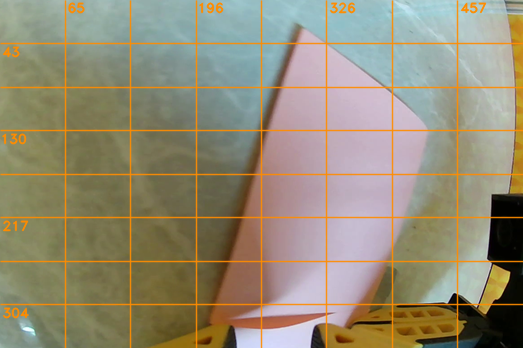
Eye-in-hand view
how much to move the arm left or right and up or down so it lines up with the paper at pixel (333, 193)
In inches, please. right by 1.3 / up by 1.1
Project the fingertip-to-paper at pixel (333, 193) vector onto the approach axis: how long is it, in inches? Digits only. 1.4
